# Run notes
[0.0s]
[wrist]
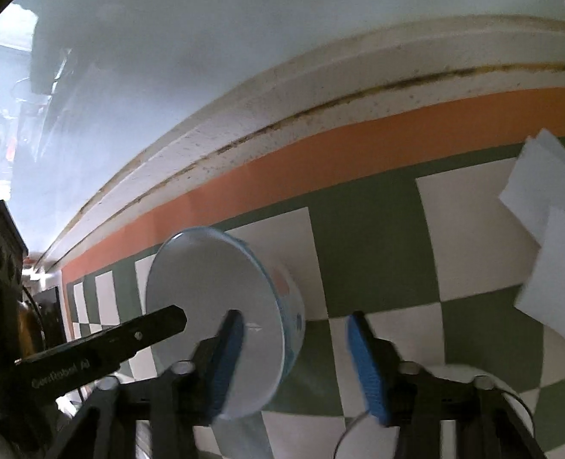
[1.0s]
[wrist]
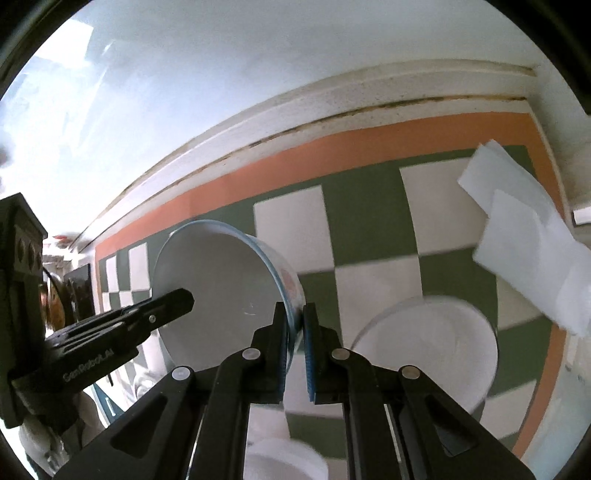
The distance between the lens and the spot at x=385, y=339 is 4.9 inches.
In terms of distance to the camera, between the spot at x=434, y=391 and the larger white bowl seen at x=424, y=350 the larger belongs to the larger white bowl seen at x=424, y=350.
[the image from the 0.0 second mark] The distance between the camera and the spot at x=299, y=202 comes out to 7.1 inches.
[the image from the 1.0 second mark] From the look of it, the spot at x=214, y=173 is 10.2 inches from the camera.
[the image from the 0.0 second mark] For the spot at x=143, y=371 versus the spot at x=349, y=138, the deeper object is the spot at x=143, y=371.
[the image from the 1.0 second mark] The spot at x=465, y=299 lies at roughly 5.9 inches from the camera.
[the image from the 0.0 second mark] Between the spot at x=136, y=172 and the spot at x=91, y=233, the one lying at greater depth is the spot at x=91, y=233.
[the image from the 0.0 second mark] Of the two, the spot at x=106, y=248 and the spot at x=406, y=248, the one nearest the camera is the spot at x=406, y=248.
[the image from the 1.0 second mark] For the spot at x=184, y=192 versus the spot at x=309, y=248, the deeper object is the spot at x=184, y=192.
